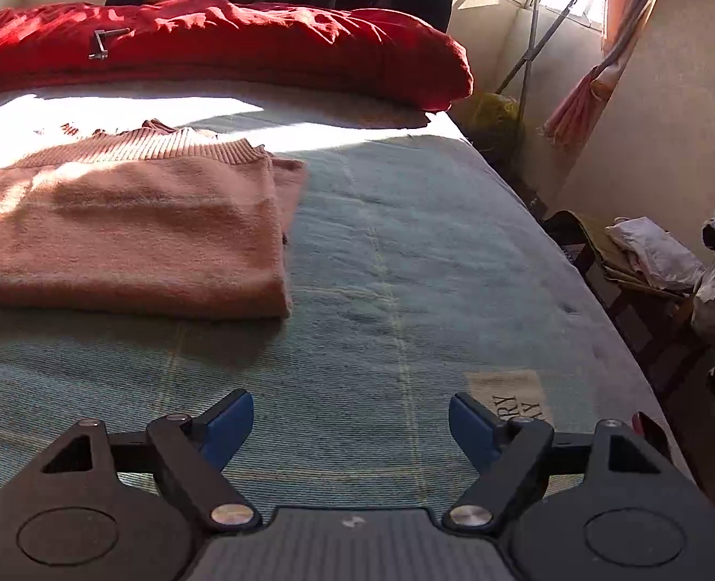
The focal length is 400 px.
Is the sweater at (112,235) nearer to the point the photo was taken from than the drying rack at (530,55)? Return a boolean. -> True
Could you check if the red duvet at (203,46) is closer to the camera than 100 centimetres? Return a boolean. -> True
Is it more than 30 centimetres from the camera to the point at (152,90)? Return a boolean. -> True
